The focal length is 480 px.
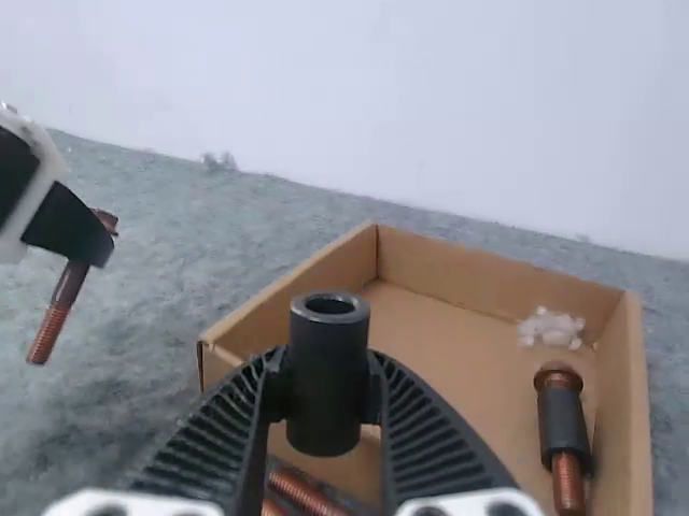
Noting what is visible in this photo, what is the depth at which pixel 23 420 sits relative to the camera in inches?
7.87

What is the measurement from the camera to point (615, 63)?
35.5 cm

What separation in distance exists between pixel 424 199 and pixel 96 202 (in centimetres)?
29.4

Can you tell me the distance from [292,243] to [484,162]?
0.599 feet

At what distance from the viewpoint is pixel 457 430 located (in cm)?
8.9

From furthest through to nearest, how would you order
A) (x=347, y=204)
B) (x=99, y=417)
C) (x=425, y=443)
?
(x=347, y=204) > (x=99, y=417) > (x=425, y=443)

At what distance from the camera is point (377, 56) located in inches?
16.70

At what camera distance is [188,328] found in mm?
266

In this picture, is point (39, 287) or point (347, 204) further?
point (347, 204)

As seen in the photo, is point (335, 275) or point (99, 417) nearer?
point (99, 417)

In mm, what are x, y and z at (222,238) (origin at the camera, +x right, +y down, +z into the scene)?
(-103, -16, 374)

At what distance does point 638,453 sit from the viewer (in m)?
0.15

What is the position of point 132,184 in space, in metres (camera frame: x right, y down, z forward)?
(-0.217, -0.073, 0.475)

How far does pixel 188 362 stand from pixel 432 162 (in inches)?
11.30

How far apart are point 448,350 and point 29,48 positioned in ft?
2.13

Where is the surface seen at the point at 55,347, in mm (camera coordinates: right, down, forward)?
(-150, 45, 244)

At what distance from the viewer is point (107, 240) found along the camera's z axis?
20.9 centimetres

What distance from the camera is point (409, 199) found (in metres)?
0.46

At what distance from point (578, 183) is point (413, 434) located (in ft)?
1.19

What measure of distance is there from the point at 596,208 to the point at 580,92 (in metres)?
0.09

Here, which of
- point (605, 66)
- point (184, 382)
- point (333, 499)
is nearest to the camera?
point (333, 499)

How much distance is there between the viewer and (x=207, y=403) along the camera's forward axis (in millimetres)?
95

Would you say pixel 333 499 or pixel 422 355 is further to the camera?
pixel 422 355
